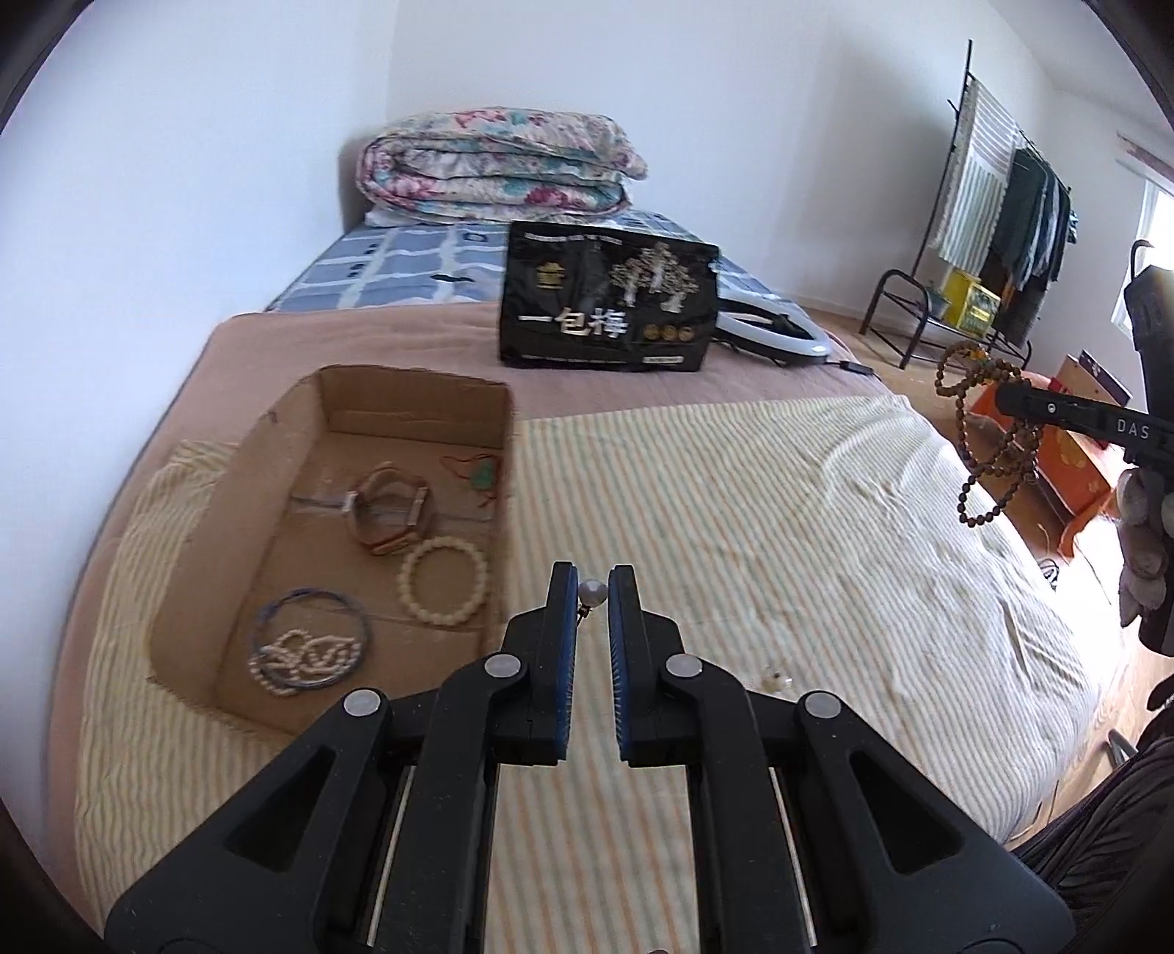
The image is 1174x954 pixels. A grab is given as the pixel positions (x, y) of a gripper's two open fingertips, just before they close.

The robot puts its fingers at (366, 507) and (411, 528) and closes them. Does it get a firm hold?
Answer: No

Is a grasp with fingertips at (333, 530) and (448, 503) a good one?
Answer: Yes

